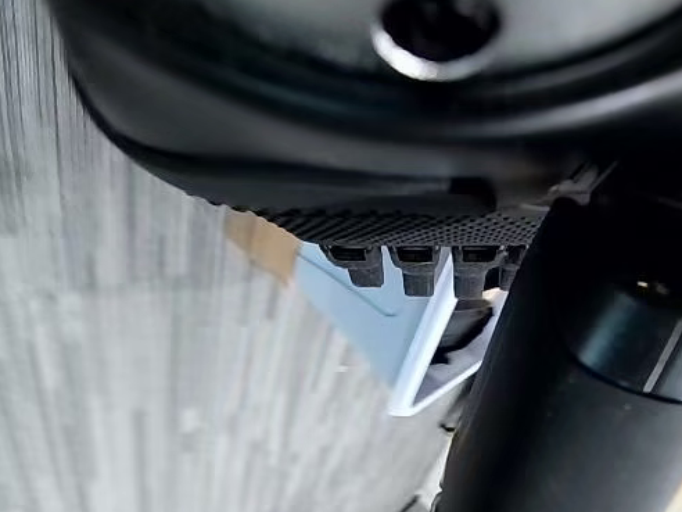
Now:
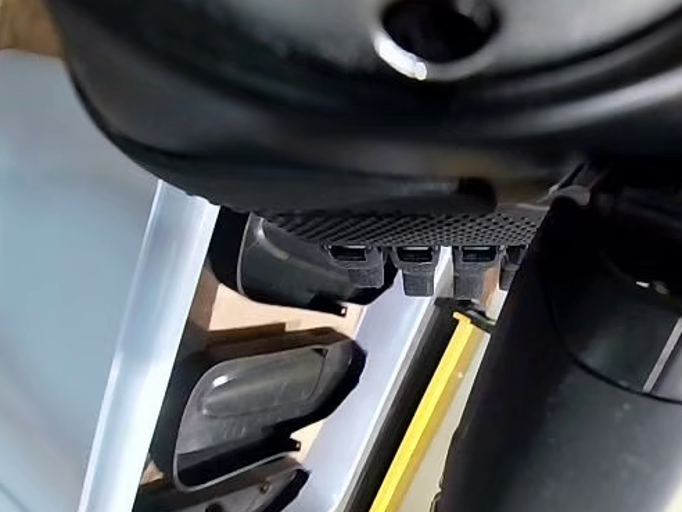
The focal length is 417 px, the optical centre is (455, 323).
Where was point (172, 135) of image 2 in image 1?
on the gripper
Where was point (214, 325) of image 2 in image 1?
hidden
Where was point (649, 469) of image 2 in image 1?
on the gripper
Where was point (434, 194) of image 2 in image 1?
on the gripper
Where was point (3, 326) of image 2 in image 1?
hidden
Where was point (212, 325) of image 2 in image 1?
hidden
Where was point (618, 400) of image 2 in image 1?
on the gripper
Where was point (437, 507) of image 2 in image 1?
on the gripper
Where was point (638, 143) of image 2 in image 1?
on the gripper
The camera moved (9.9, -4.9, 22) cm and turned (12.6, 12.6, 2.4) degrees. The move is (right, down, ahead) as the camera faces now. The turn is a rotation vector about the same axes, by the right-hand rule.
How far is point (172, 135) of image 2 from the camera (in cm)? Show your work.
Match in image 1: it moves with the camera, so can't triangulate
Estimated depth ≈ 5.3 cm
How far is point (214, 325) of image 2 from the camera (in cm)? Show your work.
Match in image 1: hidden, so can't triangulate
Estimated depth ≈ 36.8 cm
